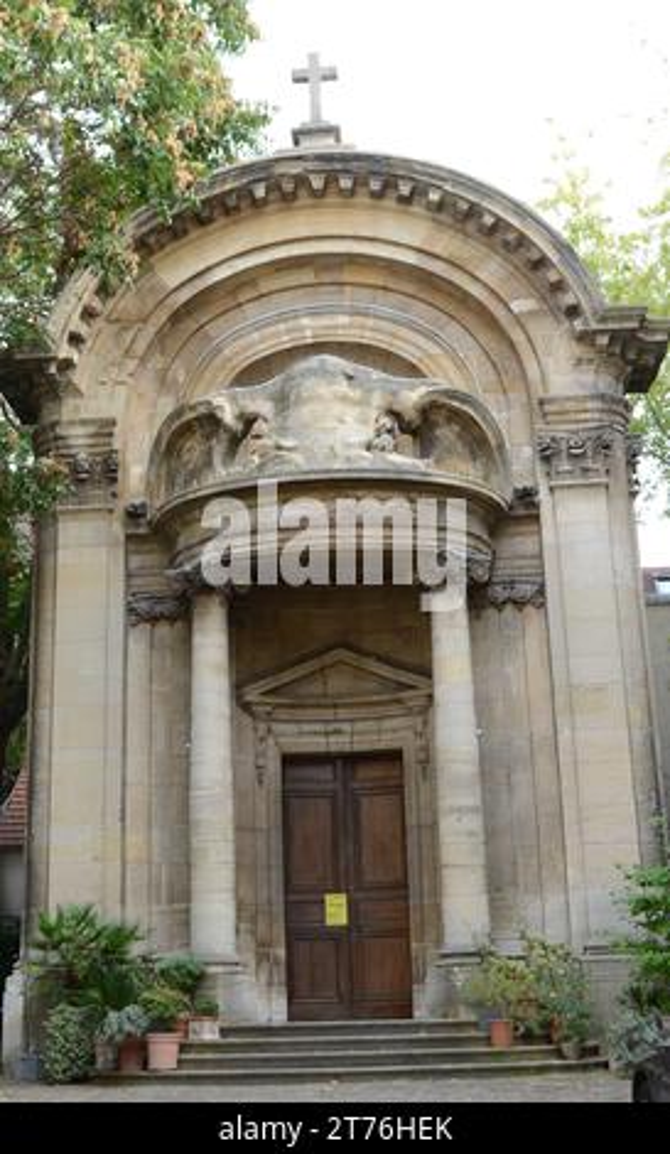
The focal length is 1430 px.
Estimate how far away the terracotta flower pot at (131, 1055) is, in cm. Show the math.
Opposite edges: (131, 1036), (131, 1074)
Physical span ≈ 34.3 cm
Span in pixels = 1074 - 1036 = 38 px
Depth = focal length × physical span / span in pixels = 1430 × 34.3 / 38 = 1290.8 cm
